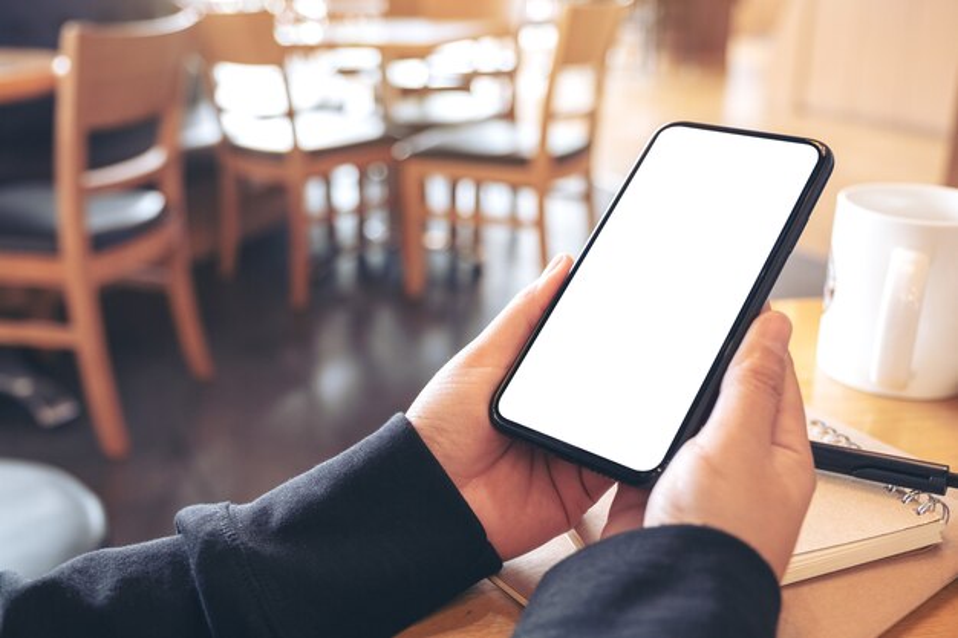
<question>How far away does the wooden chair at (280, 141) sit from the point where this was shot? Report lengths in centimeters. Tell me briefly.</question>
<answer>In camera coordinates, the wooden chair at (280, 141) has a depth of 377.0cm.</answer>
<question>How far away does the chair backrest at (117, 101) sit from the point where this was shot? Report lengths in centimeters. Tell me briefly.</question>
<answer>In camera coordinates, the chair backrest at (117, 101) has a depth of 265.3cm.</answer>
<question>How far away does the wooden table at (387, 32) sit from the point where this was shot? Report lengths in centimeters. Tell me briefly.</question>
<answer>In camera coordinates, the wooden table at (387, 32) has a depth of 425.2cm.</answer>
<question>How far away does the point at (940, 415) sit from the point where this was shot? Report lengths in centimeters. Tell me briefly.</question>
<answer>In camera coordinates, the point at (940, 415) has a depth of 145.3cm.</answer>
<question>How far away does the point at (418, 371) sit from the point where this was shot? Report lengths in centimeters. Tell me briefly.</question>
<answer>In camera coordinates, the point at (418, 371) has a depth of 322.2cm.</answer>
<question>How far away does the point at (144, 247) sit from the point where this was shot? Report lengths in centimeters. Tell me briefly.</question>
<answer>In camera coordinates, the point at (144, 247) has a depth of 287.6cm.</answer>
